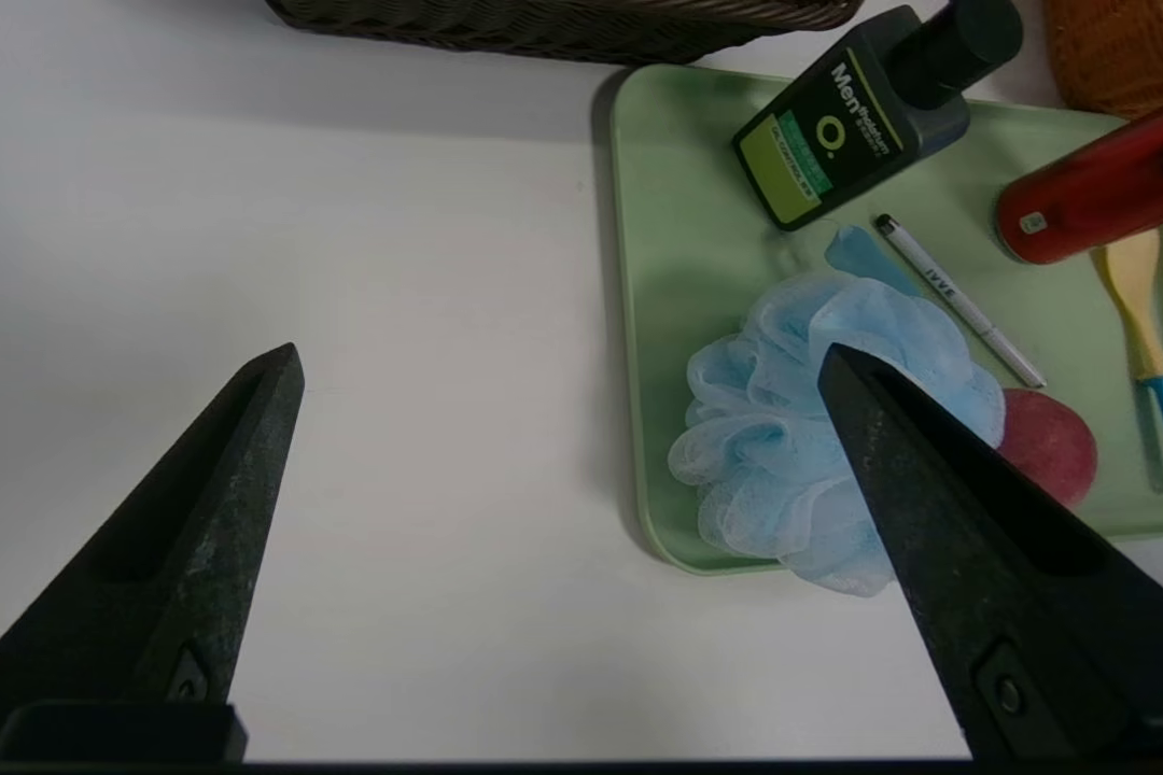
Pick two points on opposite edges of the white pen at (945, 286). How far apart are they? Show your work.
Actual size ≈ 13.9 cm
Opposite edges: (879, 216), (1041, 387)
Apparent size = √((1041 - 879)² + (387 - 216)²) = 236 px
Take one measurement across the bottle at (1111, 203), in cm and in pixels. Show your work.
Actual size ≈ 5.3 cm
Opposite edges: (1085, 145), (1126, 236)
Apparent size = √((1126 - 1085)² + (236 - 145)²) = 100 px
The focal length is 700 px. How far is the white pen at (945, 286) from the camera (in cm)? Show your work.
Depth = focal length × actual size / apparent size = 700 × 13.9 / 236 = 41.2 cm
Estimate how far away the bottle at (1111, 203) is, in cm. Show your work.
Depth = focal length × actual size / apparent size = 700 × 5.3 / 100 = 37.1 cm
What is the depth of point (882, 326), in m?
0.270
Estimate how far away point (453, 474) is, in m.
0.328
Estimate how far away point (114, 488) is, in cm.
29.5
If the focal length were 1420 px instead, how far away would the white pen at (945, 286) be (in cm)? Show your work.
Depth = focal length × actual size / apparent size = 1420 × 13.9 / 236 = 83.6 cm
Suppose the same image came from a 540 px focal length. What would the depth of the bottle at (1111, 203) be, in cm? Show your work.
Depth = focal length × actual size / apparent size = 540 × 5.3 / 100 = 28.6 cm
